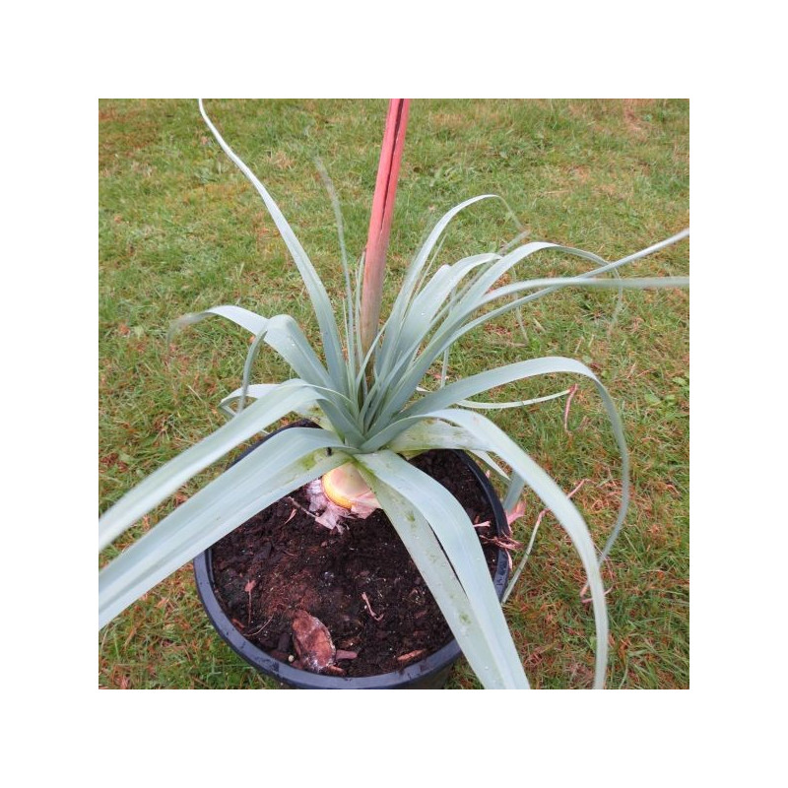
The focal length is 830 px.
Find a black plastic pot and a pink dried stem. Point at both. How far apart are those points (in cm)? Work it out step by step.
Black plastic pot: at (306, 679), depth ≈ 78.5 cm
Pink dried stem: at (381, 219), depth ≈ 77.4 cm
Offset across the image ≈ 43.6 cm
Depth offset = 78.5 − 77.4 = 1.1 cm
Total distance = √(offset across the image² + depth offset²) = √(43.6² + 1.1²) = 43.6 cm
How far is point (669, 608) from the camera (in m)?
1.060
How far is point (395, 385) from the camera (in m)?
0.801
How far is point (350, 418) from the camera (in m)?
0.799
